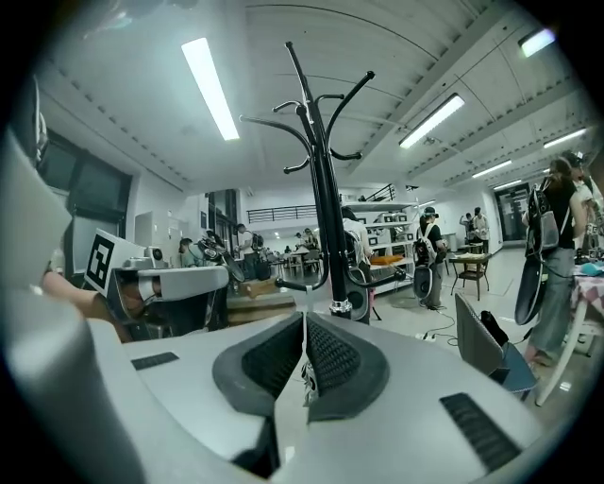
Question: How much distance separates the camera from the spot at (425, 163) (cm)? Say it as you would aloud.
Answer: two hundred sixty-two centimetres

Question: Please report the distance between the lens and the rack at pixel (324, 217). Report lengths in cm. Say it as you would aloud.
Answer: thirty-two centimetres

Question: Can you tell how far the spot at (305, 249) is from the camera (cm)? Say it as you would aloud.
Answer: four hundred twelve centimetres

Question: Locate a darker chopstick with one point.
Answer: no darker chopstick in this image

